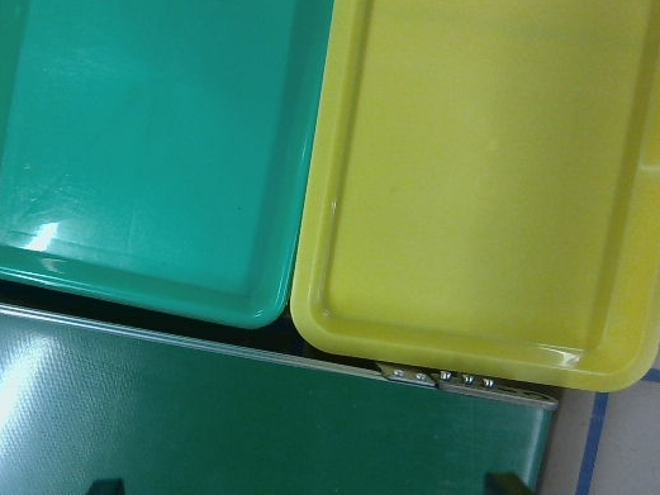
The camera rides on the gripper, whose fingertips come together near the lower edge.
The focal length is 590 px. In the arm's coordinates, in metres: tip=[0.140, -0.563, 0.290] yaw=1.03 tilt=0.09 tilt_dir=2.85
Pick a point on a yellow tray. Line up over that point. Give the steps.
Yellow tray: at (480, 233)
Going straight down, the gripper lands at: (284, 357)
Error right in the picture ≈ 0.148 m
Error up in the picture ≈ 0.080 m
Picture right, in the arm's axes = (cos(yaw), sin(yaw)) = (cos(1.03), sin(1.03)) = (0.515, 0.857)
Picture up, in the arm's axes = (-sin(yaw), cos(yaw)) = (-0.857, 0.515)
Move = error right × picture right + error up × picture up = 0.148 × (0.515, 0.857) + 0.080 × (-0.857, 0.515) = (0.008, 0.168) m
New position = tip + move = (0.140, -0.563) + (0.008, 0.168) = (0.148, -0.395) m
Distance to move = √(0.008² + 0.168²) = 0.168 m
Lined up before the move (within 0.02 m)? 0.168 ≥ 0.02, so no
